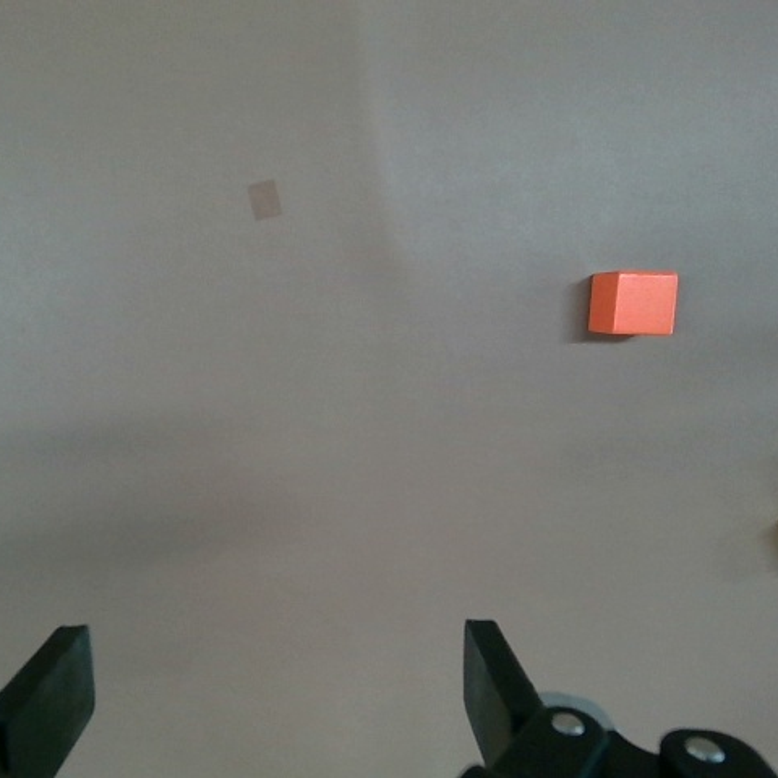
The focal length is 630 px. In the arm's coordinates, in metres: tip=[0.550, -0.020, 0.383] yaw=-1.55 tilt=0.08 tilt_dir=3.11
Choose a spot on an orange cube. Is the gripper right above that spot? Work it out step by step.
Orange cube: pixel (631, 300)
Where the gripper would land: (311, 394)
Error right in the picture ≈ 0.256 m
Error up in the picture ≈ 0.077 m
Picture right, in the arm's axes = (cos(yaw), sin(yaw)) = (cos(-1.55), sin(-1.55)) = (0.021, -1.000)
Picture up, in the arm's axes = (-sin(yaw), cos(yaw)) = (1.000, 0.021)
Move = error right × picture right + error up × picture up = 0.256 × (0.021, -1.000) + 0.077 × (1.000, 0.021) = (0.082, -0.254) m
Goal = tip + move = (0.550, -0.020) + (0.082, -0.254) = (0.632, -0.274) m
Length of the move = √(0.082² + (-0.254)²) = 0.267 m
Lined up (within 0.02 m)? 0.267 ≥ 0.02, so no
